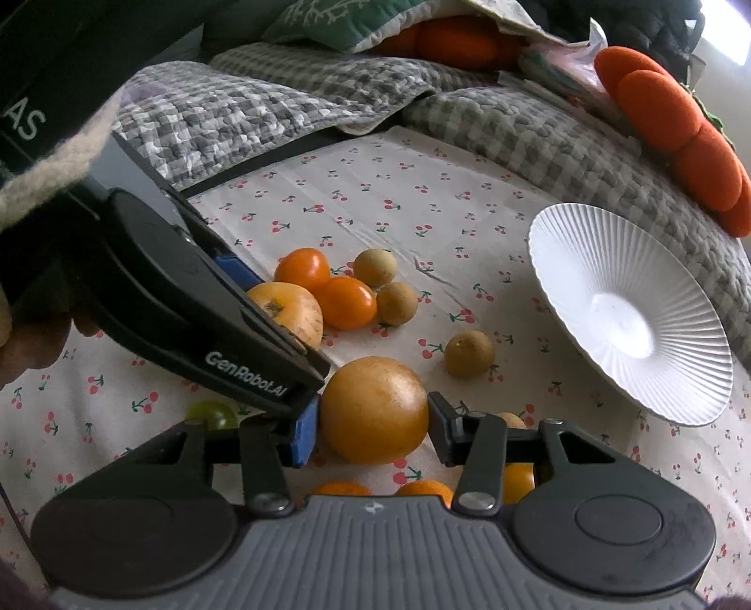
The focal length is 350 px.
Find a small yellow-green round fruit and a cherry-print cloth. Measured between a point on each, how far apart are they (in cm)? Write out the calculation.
Small yellow-green round fruit: at (374, 268), depth ≈ 22.5 cm
Cherry-print cloth: at (449, 212), depth ≈ 30.0 cm
Offset across the image ≈ 9.3 cm
Depth offset = 30.0 - 22.5 = 7.5 cm
Distance = sqrt(offset across the image^2 + depth offset^2) = sqrt(9.3^2 + 7.5^2) = 11.9 cm
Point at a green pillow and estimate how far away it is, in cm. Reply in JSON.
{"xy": [350, 26], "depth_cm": 37.4}
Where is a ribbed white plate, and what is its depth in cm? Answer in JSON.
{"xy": [627, 301], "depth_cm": 24.6}
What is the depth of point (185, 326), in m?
0.066
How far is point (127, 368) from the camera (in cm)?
17.5
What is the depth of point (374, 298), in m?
0.203
